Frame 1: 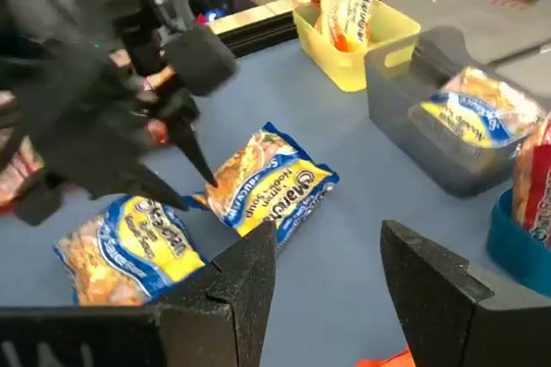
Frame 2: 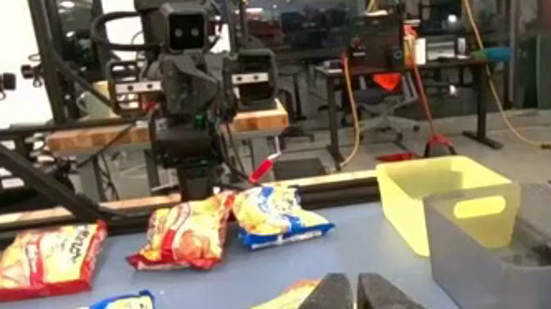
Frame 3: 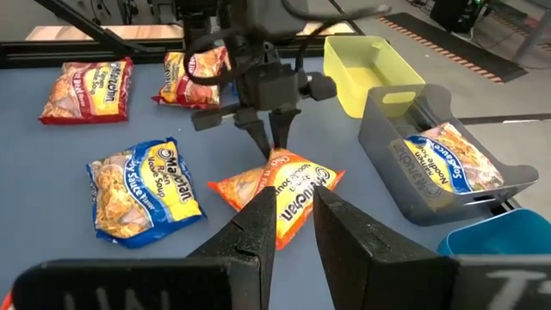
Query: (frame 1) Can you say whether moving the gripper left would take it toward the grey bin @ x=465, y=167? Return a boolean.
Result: false
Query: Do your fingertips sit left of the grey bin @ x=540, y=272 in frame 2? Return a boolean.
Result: true
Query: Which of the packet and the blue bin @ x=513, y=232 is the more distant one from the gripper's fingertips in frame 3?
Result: the blue bin
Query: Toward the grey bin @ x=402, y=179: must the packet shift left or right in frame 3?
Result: right
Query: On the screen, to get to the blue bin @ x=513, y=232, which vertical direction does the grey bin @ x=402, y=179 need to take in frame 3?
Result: down
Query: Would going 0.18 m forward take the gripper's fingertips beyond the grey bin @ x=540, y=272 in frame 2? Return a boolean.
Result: false
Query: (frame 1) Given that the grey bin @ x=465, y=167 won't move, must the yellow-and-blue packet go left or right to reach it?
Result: right
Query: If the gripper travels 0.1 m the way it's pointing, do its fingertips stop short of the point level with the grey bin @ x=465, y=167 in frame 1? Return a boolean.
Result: true
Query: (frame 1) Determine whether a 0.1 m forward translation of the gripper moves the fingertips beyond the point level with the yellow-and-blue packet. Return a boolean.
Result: false
